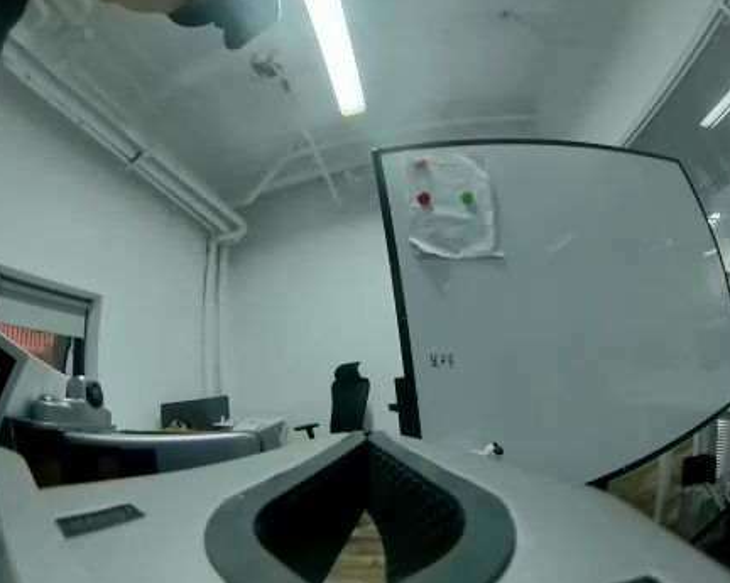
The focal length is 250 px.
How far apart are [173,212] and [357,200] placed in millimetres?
1833

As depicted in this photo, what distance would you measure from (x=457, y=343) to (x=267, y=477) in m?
0.478

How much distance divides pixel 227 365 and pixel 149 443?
9.157ft

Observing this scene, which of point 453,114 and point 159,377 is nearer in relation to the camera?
point 159,377

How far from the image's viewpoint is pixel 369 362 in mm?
2215

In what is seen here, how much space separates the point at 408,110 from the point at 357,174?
856 millimetres

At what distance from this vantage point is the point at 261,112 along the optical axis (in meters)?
1.995

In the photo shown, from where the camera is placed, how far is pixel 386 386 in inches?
84.25

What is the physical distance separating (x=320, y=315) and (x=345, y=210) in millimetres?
1130

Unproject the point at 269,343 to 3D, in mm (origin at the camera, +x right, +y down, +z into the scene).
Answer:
(-947, 509, 2416)

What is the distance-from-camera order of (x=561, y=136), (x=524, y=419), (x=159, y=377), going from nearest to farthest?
(x=524, y=419) < (x=159, y=377) < (x=561, y=136)

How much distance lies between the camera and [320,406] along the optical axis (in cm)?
218.5

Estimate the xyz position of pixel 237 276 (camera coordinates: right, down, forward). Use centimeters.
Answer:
(-139.9, -18.2, 266.4)

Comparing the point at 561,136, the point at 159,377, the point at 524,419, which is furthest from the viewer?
the point at 561,136

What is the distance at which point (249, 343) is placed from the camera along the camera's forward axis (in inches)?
96.39

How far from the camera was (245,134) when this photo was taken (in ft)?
7.114

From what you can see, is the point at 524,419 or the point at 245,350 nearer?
the point at 524,419

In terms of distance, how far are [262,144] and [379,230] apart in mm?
1467

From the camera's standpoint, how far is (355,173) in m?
2.740

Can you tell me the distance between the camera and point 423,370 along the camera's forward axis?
1.564ft

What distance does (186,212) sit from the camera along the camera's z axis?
2.246 m

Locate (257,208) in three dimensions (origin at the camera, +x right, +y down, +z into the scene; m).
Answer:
(-1.251, -0.983, 2.848)

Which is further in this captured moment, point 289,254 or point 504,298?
point 289,254
